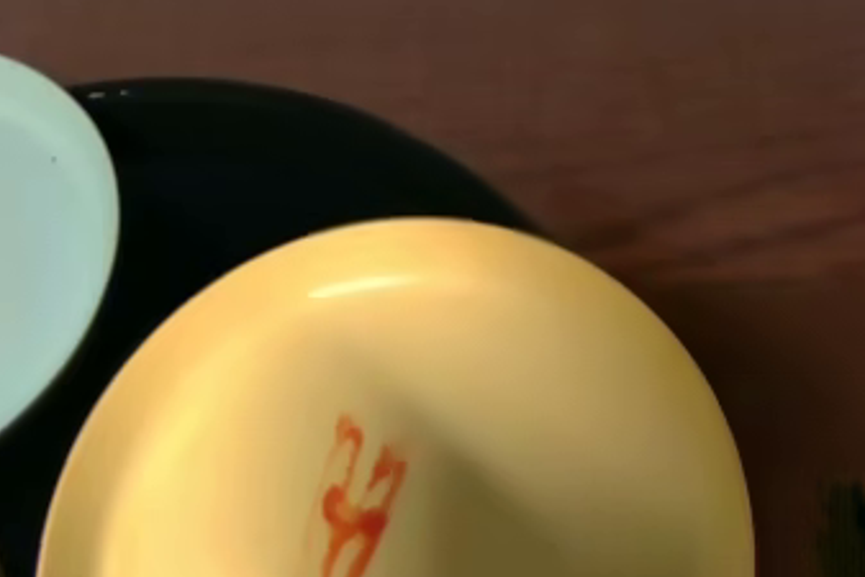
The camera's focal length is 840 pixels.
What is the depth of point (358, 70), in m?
0.364
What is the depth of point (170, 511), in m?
0.236
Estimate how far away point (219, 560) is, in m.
0.228
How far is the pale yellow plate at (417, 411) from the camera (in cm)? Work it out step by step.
True span: about 18.0 cm
Opposite edges: (65, 474), (740, 474)
Span in the image = 740 - 65 = 675 px
Depth = focal length * true span / span in the image = 840 * 18.0 / 675 = 22.4 cm
